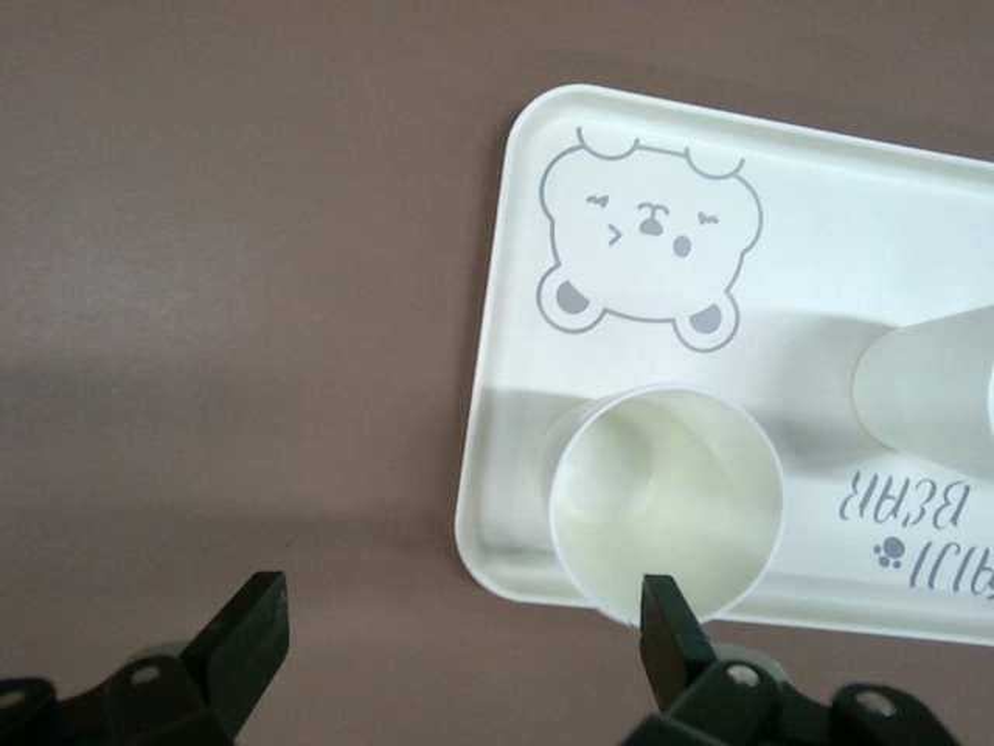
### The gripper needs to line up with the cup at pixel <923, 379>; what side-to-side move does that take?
right: 17.8 cm

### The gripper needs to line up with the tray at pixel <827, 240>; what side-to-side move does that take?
right: 16.1 cm

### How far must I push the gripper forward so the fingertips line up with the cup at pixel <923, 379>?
~7.9 cm

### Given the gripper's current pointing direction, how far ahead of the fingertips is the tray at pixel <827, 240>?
~12.5 cm

